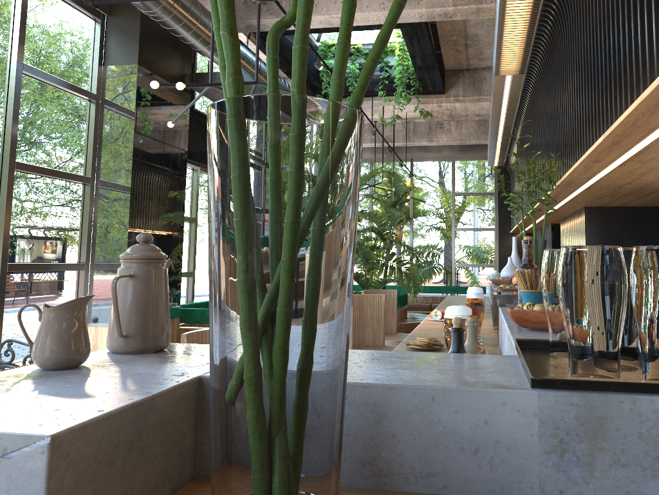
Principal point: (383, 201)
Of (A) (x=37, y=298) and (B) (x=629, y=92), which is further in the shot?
(A) (x=37, y=298)

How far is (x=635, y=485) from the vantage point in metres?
0.78

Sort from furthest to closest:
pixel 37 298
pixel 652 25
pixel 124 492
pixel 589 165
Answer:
pixel 37 298
pixel 589 165
pixel 652 25
pixel 124 492

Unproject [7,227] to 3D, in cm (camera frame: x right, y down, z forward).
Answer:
(-296, 20, 450)

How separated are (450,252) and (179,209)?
778cm

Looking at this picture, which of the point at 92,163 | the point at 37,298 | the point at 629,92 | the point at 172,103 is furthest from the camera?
the point at 172,103

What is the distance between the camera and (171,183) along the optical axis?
618 cm

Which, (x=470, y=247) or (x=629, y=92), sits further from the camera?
(x=470, y=247)

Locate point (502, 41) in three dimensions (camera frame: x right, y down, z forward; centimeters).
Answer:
(50, -68, 244)

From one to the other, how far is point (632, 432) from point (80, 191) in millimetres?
5649

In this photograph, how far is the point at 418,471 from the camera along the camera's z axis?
828 mm

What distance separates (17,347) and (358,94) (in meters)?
5.09

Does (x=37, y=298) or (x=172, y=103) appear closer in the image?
(x=37, y=298)

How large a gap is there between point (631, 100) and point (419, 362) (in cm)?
200

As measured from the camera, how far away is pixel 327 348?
2.17 feet

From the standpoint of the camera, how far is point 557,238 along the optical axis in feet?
31.2

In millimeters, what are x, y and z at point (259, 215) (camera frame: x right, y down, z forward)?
(-139, 16, 641)

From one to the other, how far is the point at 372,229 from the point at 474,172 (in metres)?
4.60

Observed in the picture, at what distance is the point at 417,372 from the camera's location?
941 mm

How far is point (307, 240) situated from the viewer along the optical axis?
0.65 meters

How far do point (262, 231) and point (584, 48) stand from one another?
3561 millimetres

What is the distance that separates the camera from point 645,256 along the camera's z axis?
0.86 m

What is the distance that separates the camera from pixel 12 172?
4551 mm
